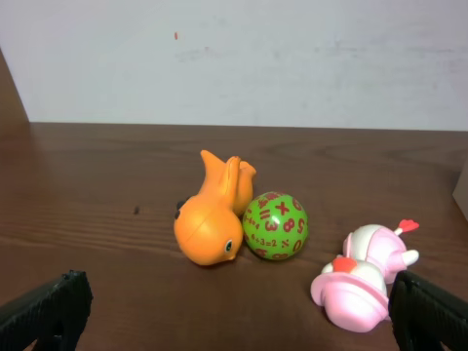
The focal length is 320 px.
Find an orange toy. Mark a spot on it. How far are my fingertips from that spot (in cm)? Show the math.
Where the fingertips would meet: pixel (231, 287), depth ~ 9.5 cm
Orange toy: pixel (207, 225), depth ~ 29.5 cm
Forward = object depth - fingertip depth = 29.5 - 9.5 = 20.0 cm
Right of the fingertips ~ -2.5 cm
Down from the fingertips ~ 1.3 cm
Straight-line distance = sqrt(forward**2 + right**2 + down**2) = sqrt(20.0**2 + (-2.5)**2 + 1.3**2) = 20.2 cm
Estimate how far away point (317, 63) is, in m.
0.556
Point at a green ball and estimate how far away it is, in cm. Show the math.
Pixel: (274, 215)
Edge pixels: (275, 192), (275, 259)
Apparent size = 259 - 192 = 67 px
Real size ~ 6.5 cm
Distance = focal length * real size / apparent size = 320 * 6.5 / 67 = 31.0 cm
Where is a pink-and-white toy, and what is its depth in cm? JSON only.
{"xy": [347, 289], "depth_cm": 24.5}
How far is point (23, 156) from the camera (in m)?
0.561
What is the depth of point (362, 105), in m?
0.582
